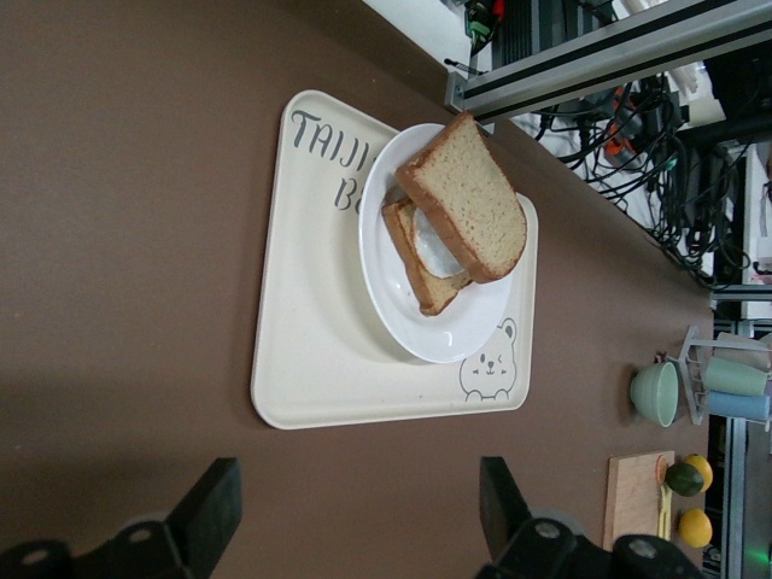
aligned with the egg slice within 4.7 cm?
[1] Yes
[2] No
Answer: [2] No
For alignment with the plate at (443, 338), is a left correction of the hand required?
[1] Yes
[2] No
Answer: [2] No
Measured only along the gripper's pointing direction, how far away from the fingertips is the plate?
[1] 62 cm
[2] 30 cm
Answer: [2] 30 cm
